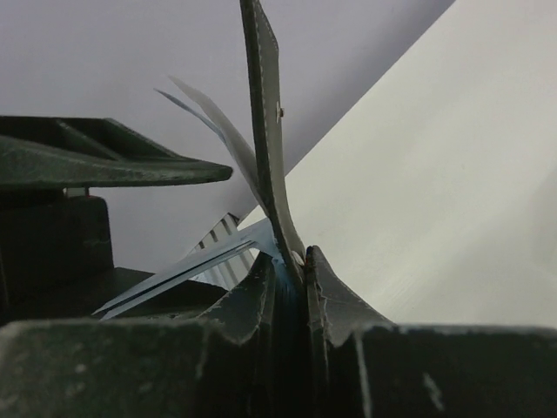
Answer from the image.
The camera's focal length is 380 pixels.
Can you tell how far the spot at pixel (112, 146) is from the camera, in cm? 17.2
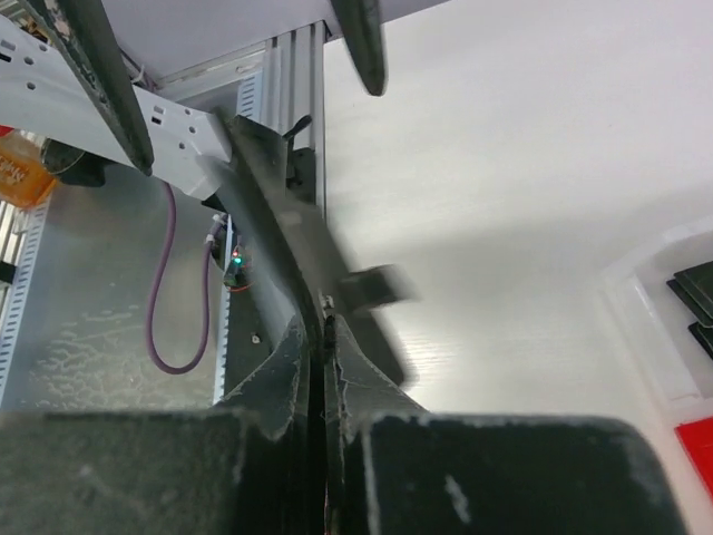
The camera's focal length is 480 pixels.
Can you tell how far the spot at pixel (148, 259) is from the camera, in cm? 61.0
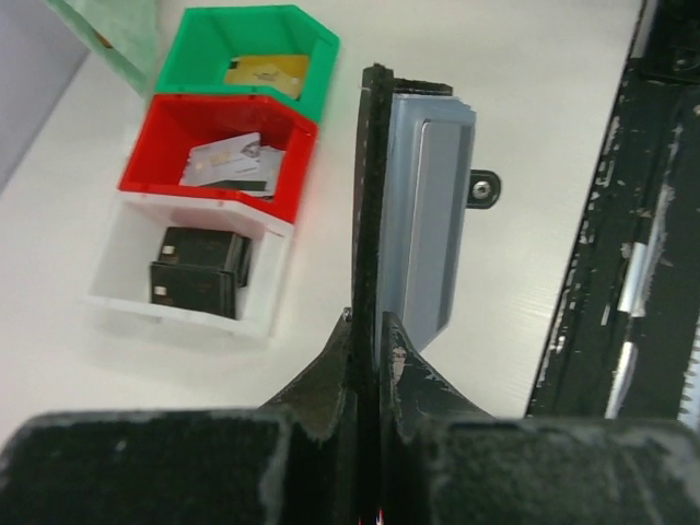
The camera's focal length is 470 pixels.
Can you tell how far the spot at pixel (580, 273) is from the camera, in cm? 43.5
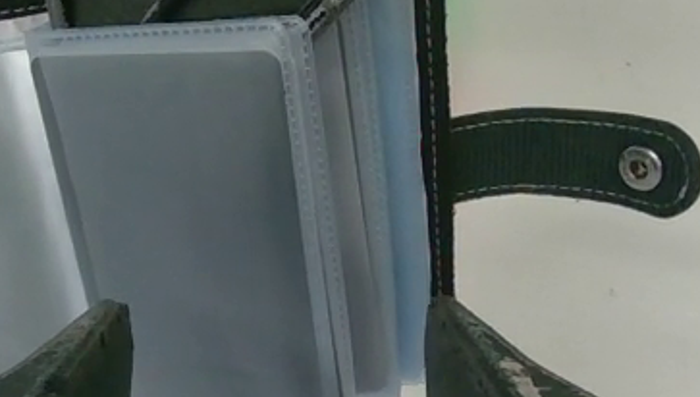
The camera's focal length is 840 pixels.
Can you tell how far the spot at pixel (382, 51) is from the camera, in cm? 15.8
